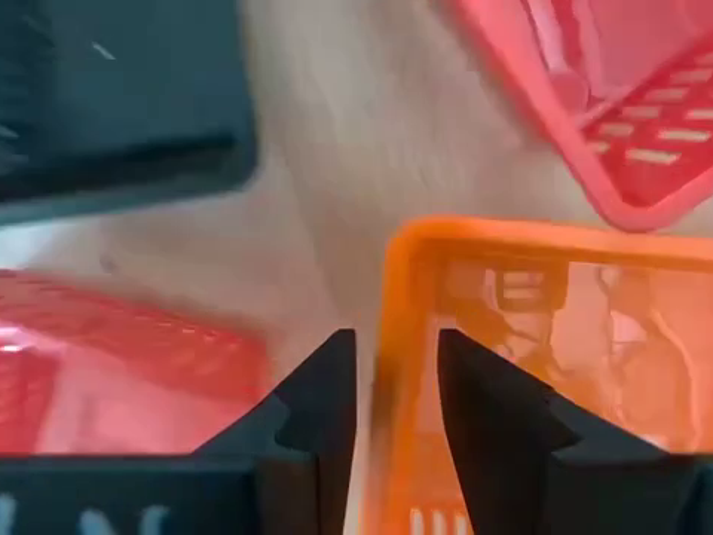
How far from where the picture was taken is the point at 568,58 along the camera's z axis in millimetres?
128

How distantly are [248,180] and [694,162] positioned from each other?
0.108 meters

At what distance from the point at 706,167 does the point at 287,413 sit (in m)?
0.081

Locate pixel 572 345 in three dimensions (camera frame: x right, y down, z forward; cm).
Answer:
(6.5, 2.4, 14.4)

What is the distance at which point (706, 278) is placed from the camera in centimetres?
13.8

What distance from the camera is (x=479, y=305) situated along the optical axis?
14.3 centimetres

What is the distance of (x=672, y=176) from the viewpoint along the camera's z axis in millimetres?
86

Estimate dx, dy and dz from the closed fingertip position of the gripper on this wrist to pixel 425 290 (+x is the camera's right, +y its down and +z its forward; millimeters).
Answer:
(9, -12, 35)

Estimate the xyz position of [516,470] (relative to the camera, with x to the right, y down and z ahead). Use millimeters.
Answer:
(23, 29, 68)

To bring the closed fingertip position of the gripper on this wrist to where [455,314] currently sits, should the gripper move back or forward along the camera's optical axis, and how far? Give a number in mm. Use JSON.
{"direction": "forward", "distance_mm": 36}

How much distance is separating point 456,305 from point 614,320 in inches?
1.86

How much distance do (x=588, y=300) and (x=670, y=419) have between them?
0.047 metres

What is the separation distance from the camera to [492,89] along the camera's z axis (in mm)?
132

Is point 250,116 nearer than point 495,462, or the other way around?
point 495,462

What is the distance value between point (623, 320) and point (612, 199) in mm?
71

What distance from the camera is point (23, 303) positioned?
128mm

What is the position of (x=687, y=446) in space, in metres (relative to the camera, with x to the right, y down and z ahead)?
(0.104, 0.056, 0.148)

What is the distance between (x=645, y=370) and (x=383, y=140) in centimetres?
10.5

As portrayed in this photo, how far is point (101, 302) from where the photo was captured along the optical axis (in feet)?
0.478

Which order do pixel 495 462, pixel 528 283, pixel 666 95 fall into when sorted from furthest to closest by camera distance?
pixel 528 283, pixel 666 95, pixel 495 462

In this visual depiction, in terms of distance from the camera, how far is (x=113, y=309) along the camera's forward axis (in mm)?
143

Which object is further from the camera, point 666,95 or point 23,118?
point 23,118

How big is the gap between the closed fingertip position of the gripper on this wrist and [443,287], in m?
0.039

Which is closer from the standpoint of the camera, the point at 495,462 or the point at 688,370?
the point at 495,462

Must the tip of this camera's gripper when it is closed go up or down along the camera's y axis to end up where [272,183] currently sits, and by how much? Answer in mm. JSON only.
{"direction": "up", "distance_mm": 44}

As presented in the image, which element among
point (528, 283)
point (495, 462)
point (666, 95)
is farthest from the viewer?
point (528, 283)

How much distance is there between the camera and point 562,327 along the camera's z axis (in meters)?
0.143
